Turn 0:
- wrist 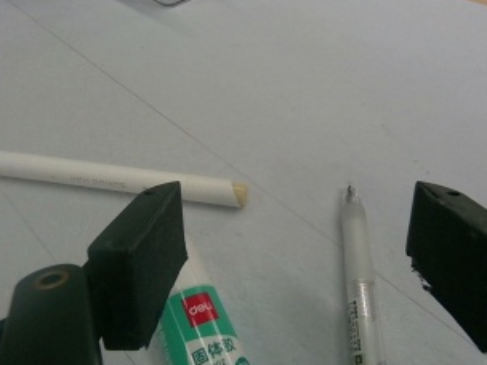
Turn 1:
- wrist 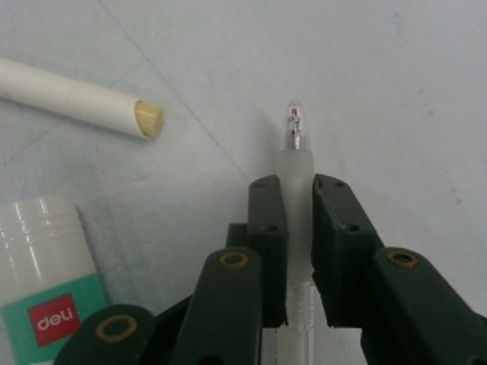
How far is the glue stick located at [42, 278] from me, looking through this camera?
about 9.5 cm
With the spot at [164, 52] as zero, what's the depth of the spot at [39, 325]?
about -3.7 cm
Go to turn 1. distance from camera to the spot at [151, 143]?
about 12.5 cm
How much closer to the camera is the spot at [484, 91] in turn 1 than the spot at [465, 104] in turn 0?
8.8 cm
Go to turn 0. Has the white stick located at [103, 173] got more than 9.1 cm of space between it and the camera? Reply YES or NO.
YES
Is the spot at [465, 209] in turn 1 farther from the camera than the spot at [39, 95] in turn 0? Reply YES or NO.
NO
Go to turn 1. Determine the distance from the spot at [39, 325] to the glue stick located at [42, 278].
about 1.2 cm
